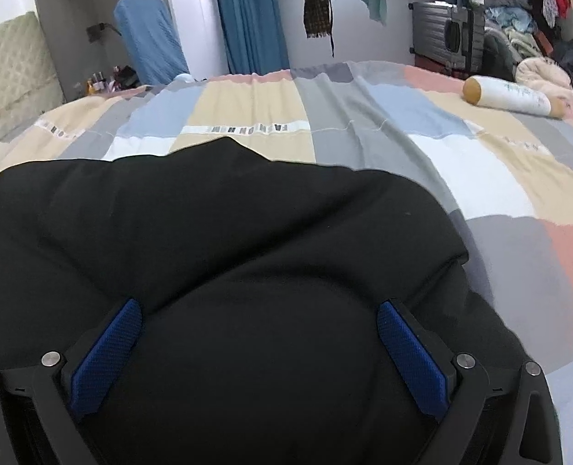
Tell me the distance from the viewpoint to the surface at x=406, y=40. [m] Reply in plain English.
Maybe 1.530 meters.

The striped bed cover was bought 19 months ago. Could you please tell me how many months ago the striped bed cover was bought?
It was bought 19 months ago.

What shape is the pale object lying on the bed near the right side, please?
It is roughly cylindrical, like a bottle or tube lying on its side.

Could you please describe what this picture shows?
A large piece of black fabric is held up close to the camera between two blue-padded gripper fingers, above a bed with a multicoloured striped cover, with curtains and piles of clothes in the background.

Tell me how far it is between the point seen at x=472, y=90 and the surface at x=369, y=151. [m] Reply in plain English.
0.379 meters or so.

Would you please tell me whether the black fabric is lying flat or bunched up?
The black fabric is bunched up, with soft folds across it.

